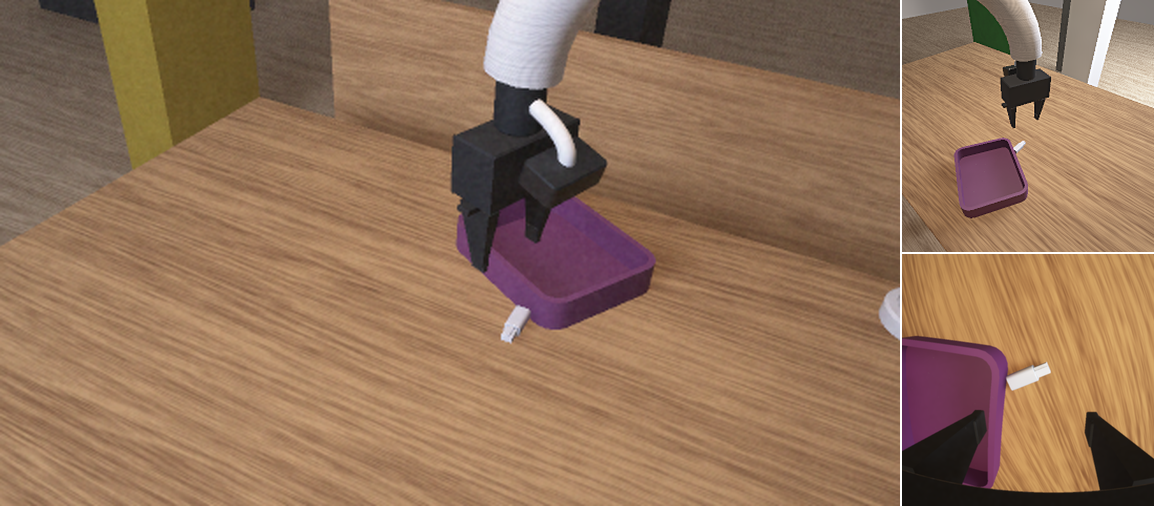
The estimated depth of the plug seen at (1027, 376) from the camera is 204 mm.
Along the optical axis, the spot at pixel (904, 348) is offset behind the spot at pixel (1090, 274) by 42 mm.
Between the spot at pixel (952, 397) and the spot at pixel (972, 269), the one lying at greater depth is the spot at pixel (952, 397).
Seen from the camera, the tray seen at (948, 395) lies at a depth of 235 mm.
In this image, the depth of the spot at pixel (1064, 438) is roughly 233 mm.
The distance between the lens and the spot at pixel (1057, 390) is 218 mm.
